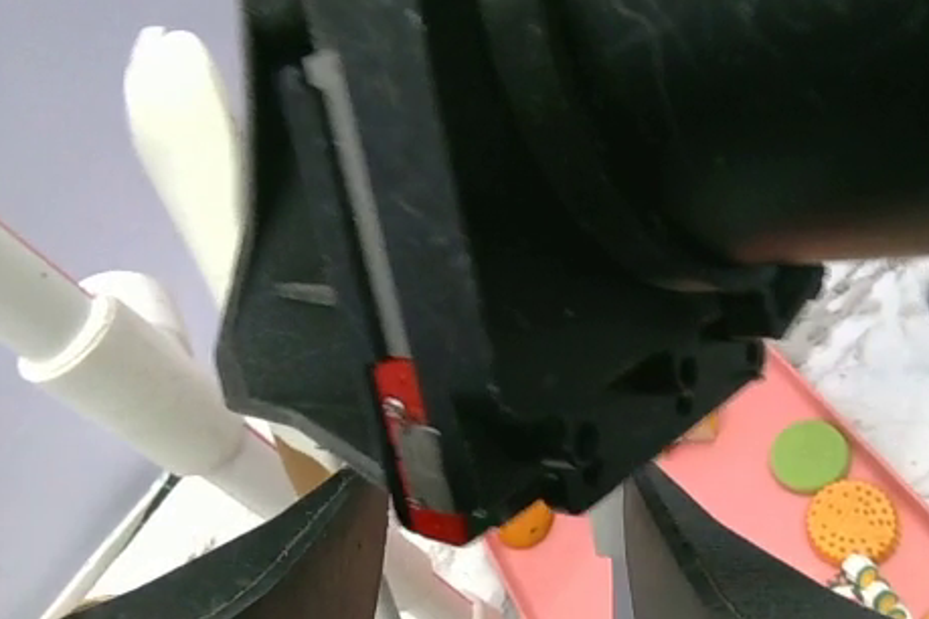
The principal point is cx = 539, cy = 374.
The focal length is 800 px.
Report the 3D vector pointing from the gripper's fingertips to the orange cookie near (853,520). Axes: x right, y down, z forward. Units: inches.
(6.9, 2.4, 10.9)

